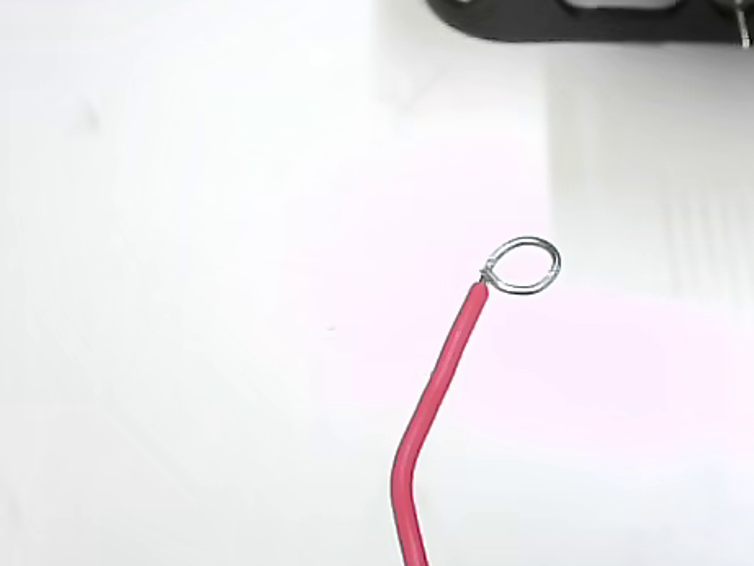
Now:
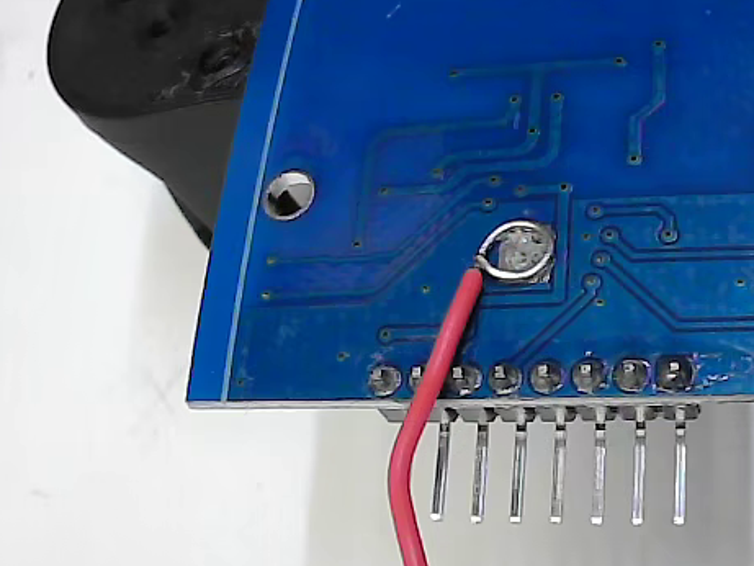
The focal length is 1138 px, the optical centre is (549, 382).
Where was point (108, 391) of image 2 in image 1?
[362, 113]
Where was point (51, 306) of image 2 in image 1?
[294, 64]
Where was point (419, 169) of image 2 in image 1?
out of view
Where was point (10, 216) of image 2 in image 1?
[238, 10]
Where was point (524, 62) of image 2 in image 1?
out of view
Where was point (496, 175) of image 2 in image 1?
out of view
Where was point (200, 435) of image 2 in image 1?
[454, 137]
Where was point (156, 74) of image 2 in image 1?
out of view
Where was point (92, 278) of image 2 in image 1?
[334, 47]
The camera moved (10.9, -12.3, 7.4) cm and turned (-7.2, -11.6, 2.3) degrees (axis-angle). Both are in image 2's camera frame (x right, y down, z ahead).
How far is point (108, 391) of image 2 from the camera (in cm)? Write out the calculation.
In image 1: (362, 113)
Lens distortion: too large to triangulate
Depth by eye ≈ 24.7 cm
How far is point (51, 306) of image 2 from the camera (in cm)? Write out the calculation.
In image 1: (294, 64)
Lens distortion: too large to triangulate
Depth by eye ≈ 26.1 cm
